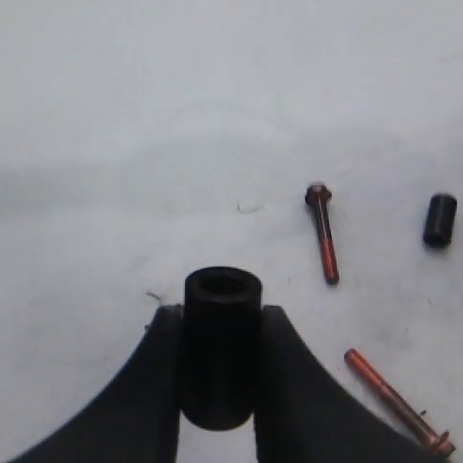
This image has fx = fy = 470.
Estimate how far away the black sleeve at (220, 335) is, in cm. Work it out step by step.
Real size ≈ 3.8 cm
Endpoints: (215, 430), (225, 266)
Size in pixels = √((225 − 215)² + (430 − 266)²) = 164 px
Distance = focal length × real size ÷ size in pixels = 470 × 3.8 ÷ 164 = 10.9 cm
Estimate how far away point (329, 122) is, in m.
0.386
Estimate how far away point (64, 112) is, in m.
0.431
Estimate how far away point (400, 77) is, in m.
0.398
